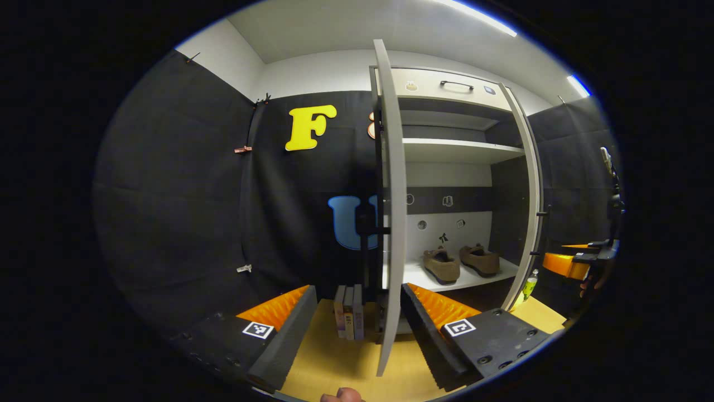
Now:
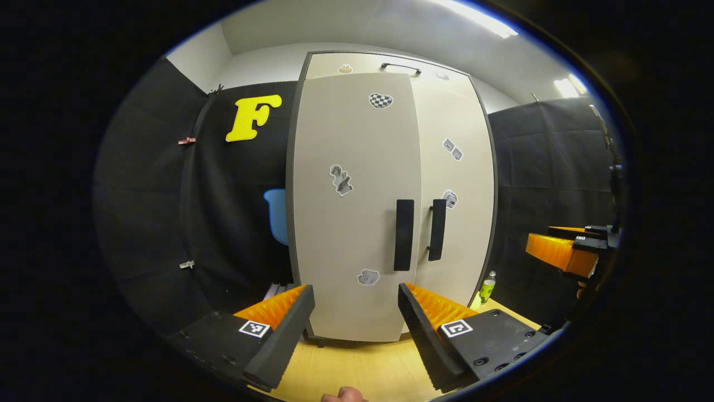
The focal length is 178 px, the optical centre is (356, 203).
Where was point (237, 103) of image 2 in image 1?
[291, 112]
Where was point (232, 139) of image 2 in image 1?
[293, 149]
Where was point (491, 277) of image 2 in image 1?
[534, 275]
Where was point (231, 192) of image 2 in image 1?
[293, 199]
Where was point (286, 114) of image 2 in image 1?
[342, 124]
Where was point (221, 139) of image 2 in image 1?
[280, 148]
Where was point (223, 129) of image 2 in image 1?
[280, 138]
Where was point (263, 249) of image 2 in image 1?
[324, 253]
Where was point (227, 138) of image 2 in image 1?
[287, 147]
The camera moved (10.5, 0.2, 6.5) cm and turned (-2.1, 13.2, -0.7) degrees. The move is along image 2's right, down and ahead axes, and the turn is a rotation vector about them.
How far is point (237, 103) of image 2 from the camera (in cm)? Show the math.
Match in image 1: (291, 112)
Lens distortion: too large to triangulate
Depth ≈ 70.7 cm
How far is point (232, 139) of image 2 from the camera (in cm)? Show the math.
Match in image 1: (293, 149)
Lens distortion: too large to triangulate
Depth ≈ 72.4 cm
